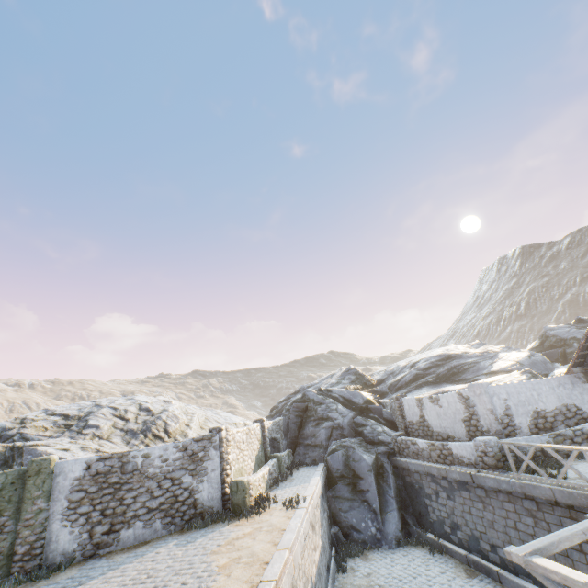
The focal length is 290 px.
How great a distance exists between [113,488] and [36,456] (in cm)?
424

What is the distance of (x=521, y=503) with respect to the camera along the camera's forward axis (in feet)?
32.6

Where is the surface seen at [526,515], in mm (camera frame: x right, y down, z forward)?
(7711, 7346, 9734)

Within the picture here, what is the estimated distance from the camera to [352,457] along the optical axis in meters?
16.9

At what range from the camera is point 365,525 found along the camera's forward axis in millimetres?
14742

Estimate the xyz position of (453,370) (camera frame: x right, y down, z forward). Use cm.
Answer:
(1429, 688, 2636)

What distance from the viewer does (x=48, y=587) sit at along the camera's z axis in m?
7.94

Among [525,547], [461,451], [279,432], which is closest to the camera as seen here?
[525,547]

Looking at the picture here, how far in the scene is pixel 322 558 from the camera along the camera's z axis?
1136 cm

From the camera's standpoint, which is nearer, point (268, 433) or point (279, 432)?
point (268, 433)

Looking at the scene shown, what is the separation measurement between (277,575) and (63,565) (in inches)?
289

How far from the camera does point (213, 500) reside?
11445 millimetres

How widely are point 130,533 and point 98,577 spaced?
7.03 feet

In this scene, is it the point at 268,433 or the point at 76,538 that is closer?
the point at 76,538

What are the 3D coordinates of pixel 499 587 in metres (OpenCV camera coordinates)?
(7.02, 10.03, 10.05)

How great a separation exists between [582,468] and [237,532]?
1187cm

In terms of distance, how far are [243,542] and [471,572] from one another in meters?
9.08

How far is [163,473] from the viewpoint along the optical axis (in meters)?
11.1

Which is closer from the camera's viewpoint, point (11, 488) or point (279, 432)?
point (11, 488)

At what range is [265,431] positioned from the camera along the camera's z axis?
1795 cm

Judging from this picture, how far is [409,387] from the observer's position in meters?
26.1

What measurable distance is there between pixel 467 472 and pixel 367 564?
6.02 m

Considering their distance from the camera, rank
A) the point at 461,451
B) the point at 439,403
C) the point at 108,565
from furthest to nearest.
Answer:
the point at 439,403 → the point at 461,451 → the point at 108,565
